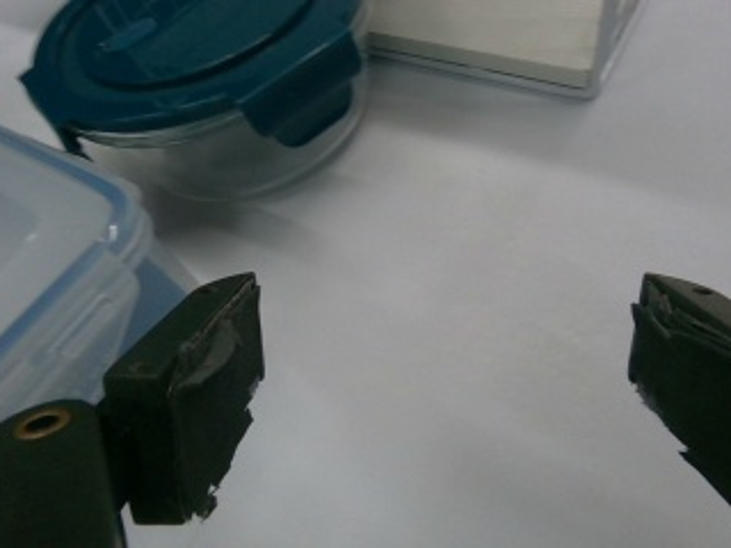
<question>Is the round container near (204, 69) less than 0.12 m away from where the picture was taken?</question>
<answer>no</answer>
<question>Estimate how far from the lens point (325, 144) is. Report lengths in m. Tell me briefly.</question>
<answer>Somewhere near 0.224 m.</answer>
<question>I'm trying to figure out how much farther back point (190, 220) is than point (400, 446). Any idea in m? Answer in a sentence.</question>
<answer>Depth difference is 0.078 m.</answer>
<question>Give me the depth of point (277, 119). Report lengths in m. Answer in a sentence.</question>
<answer>I'd estimate 0.181 m.</answer>
<question>How much distance lies between point (325, 144) and the round container near (204, 69), point to point in m? Tell me briefly.</question>
<answer>Straight line: 0.059 m.</answer>
<question>Not the pixel distance, the real one: how far is point (108, 227) from point (400, 446) in m? Tell me briefly.</question>
<answer>Somewhere around 0.115 m.</answer>
